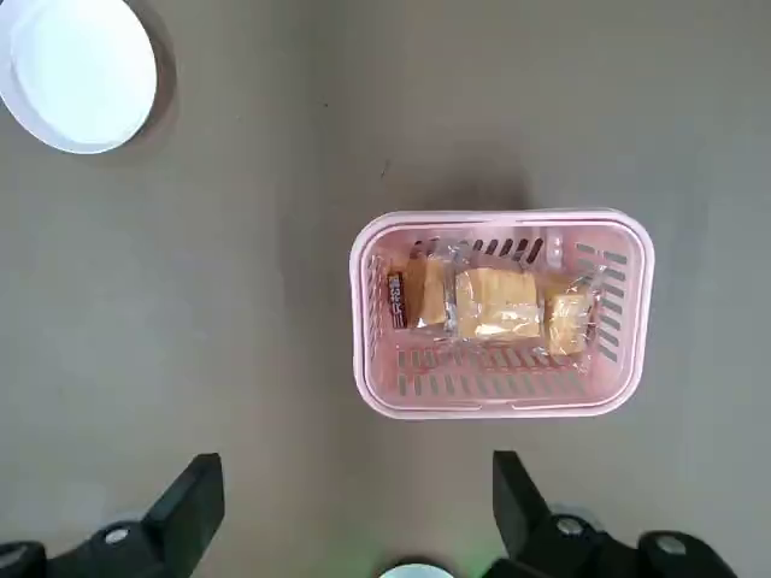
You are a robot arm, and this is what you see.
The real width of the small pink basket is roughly 263mm.
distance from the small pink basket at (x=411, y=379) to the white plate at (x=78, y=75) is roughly 512mm
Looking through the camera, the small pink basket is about 509mm away.
